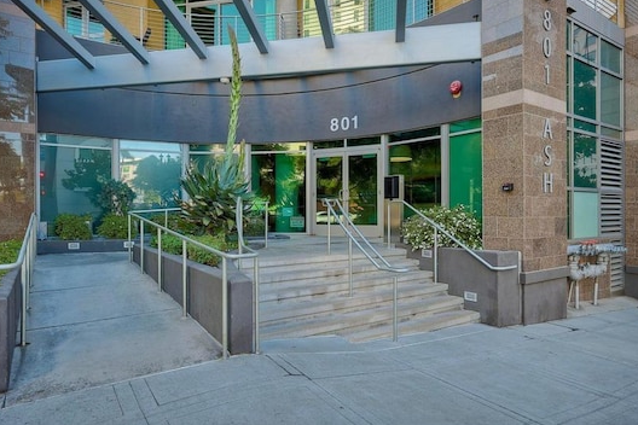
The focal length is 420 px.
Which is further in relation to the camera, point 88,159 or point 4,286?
point 88,159

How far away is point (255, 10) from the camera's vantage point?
14.1 meters

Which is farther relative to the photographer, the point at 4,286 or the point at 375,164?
the point at 375,164

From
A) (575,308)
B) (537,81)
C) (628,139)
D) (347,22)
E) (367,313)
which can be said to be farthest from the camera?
(347,22)

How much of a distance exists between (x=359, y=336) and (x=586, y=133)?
7.08 meters

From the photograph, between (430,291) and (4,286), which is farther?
(430,291)

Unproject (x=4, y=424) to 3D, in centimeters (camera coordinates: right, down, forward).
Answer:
(-231, 155, 297)

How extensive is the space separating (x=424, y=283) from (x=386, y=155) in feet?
14.8

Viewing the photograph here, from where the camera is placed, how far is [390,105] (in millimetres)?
10727

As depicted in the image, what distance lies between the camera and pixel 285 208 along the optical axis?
42.5ft

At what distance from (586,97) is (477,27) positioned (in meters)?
3.23

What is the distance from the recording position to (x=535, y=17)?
718cm

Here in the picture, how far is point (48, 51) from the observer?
35.7 ft

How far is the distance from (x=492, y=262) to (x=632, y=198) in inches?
228

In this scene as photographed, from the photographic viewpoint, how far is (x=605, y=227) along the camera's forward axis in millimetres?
9670

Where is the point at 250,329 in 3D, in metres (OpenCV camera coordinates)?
(-0.73, 1.24, 4.40)

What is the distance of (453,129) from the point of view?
923cm

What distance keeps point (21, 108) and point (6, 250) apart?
5057mm

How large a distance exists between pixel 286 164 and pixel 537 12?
7569 millimetres

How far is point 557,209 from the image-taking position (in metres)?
7.58

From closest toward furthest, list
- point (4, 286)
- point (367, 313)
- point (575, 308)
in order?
point (4, 286)
point (367, 313)
point (575, 308)

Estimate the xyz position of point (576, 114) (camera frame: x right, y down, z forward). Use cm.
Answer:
(535, -204, 882)

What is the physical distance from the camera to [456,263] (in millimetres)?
7417
